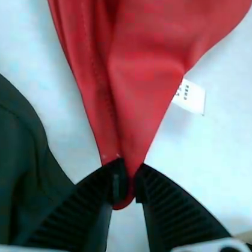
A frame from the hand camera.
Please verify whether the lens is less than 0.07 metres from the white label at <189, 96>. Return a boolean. false
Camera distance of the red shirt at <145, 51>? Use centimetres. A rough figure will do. About 12 centimetres.
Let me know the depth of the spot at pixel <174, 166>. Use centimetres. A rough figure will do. Maybe 16 centimetres.
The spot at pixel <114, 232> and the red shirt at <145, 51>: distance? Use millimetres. Roughly 117 millimetres in a straight line.
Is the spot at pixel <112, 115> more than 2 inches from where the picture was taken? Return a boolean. true
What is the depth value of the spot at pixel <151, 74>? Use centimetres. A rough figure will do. 13 centimetres.
